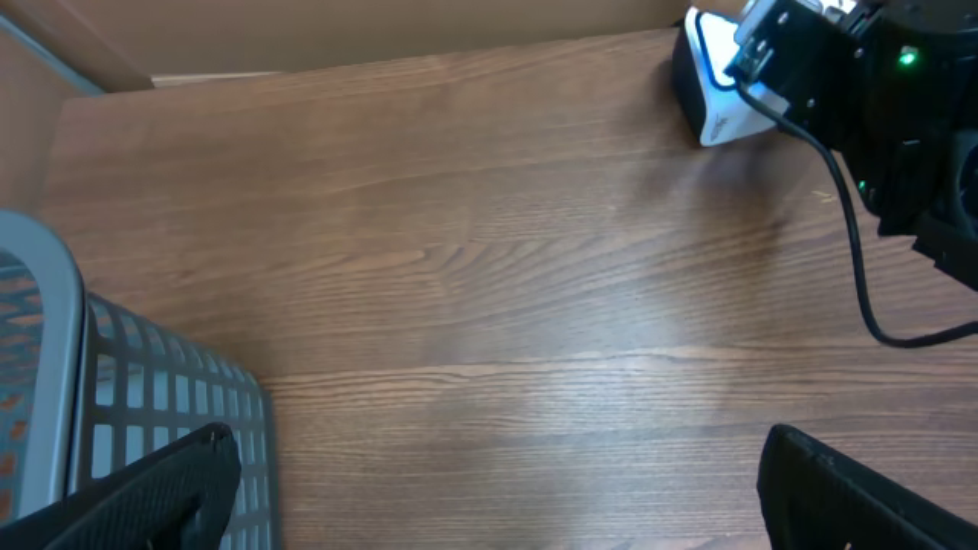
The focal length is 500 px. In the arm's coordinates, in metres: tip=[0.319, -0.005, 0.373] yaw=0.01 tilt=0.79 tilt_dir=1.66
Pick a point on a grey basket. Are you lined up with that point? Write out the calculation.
Grey basket: at (113, 387)
Spot straight below the gripper: (521, 448)
Error right in the picture ≈ -0.219 m
Error up in the picture ≈ 0.029 m
Picture right, in the arm's axes = (cos(yaw), sin(yaw)) = (cos(0.01), sin(0.01)) = (1.000, 0.010)
Picture up, in the arm's axes = (-sin(yaw), cos(yaw)) = (-0.010, 1.000)
Move = error right * picture right + error up * picture up = -0.219 * (1.000, 0.010) + 0.029 * (-0.010, 1.000) = (-0.219, 0.027) m
New position = tip + move = (0.319, -0.005) + (-0.219, 0.027) = (0.100, 0.022) m
Length of the move = sqrt((-0.219)^2 + 0.027^2) = 0.221 m
Lined up (within 0.02 m)? 0.221 >= 0.02, so no
